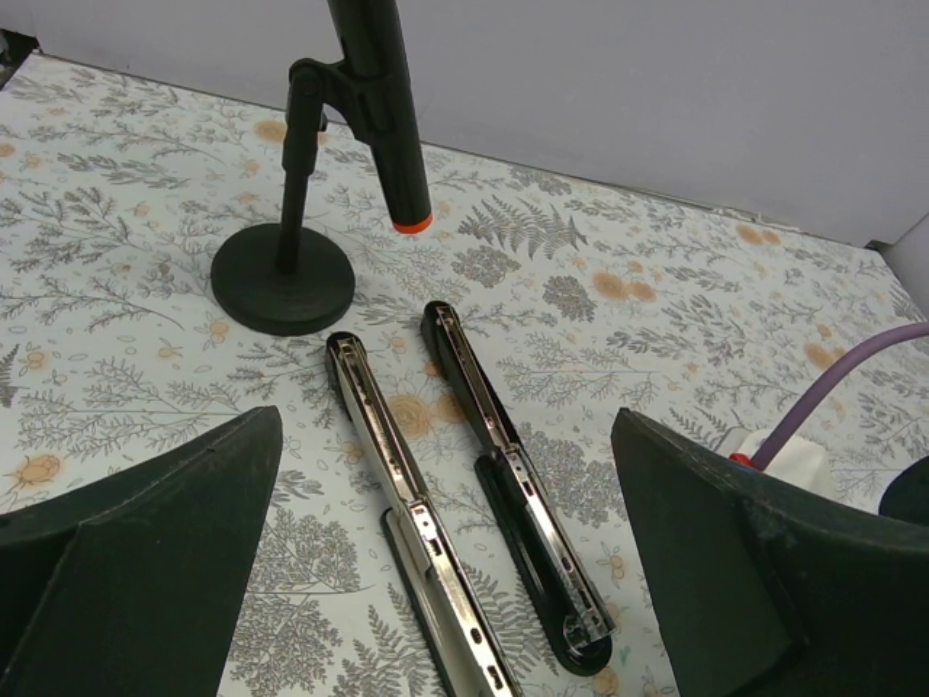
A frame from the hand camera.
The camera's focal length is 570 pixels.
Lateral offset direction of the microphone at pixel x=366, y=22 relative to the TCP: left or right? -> Hmm, left.
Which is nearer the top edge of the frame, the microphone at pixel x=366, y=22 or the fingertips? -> The microphone at pixel x=366, y=22 is closer to the top edge than the fingertips.
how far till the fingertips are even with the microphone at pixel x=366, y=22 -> The microphone at pixel x=366, y=22: 9.9 inches.
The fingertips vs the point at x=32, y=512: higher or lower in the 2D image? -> The fingertips are higher in the 2D image.
